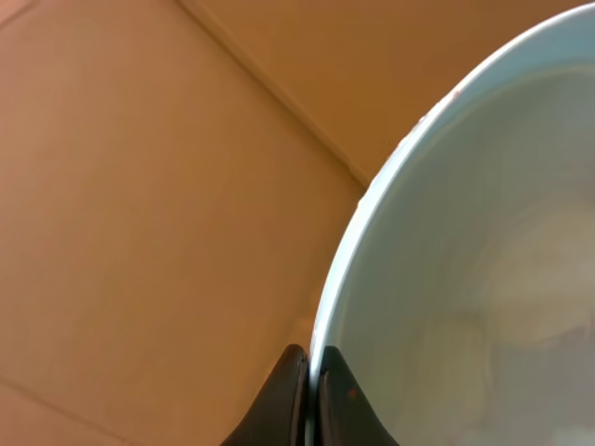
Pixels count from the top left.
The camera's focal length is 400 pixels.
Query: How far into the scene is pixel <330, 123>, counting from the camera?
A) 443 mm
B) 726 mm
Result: B) 726 mm
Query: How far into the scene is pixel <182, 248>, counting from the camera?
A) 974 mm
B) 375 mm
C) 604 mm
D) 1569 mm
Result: C) 604 mm
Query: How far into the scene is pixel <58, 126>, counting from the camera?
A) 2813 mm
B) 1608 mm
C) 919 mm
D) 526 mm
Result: D) 526 mm
